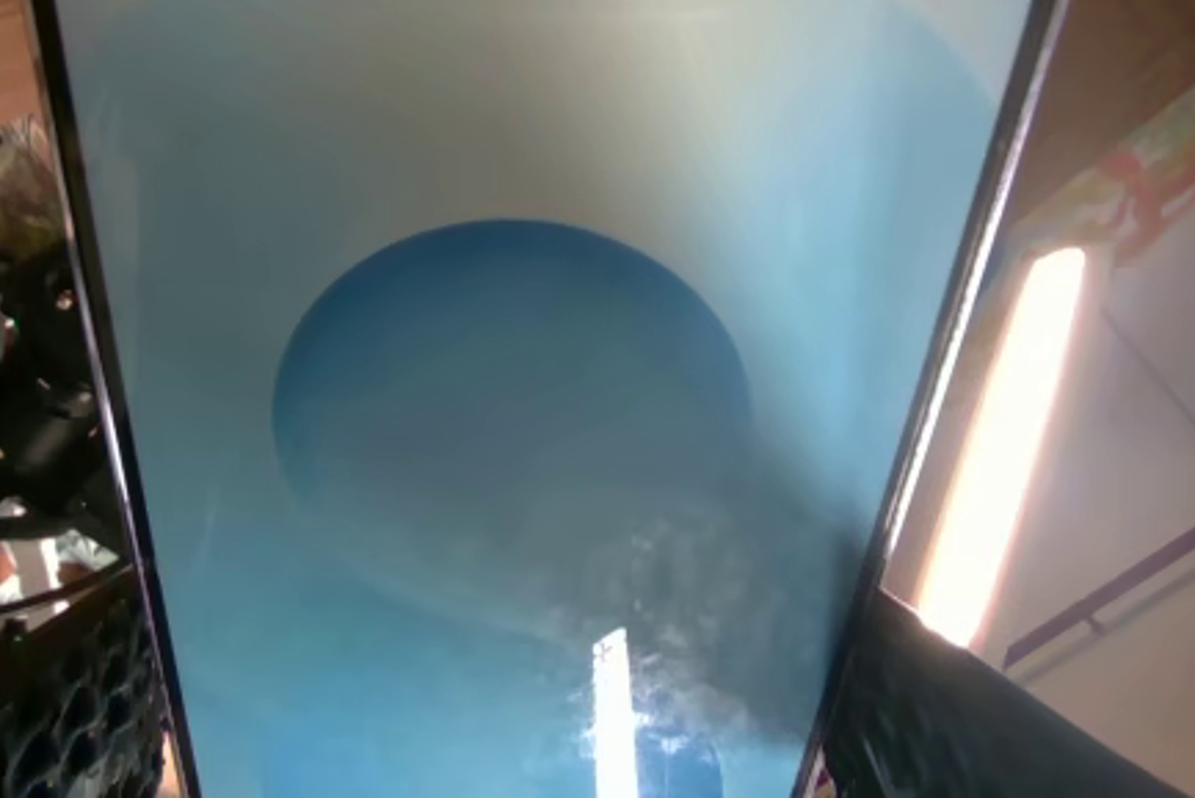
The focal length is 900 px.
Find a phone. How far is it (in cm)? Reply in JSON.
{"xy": [539, 111], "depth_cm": 6.6}
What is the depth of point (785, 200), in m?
0.068
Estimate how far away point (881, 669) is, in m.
0.081
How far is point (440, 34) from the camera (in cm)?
6.3
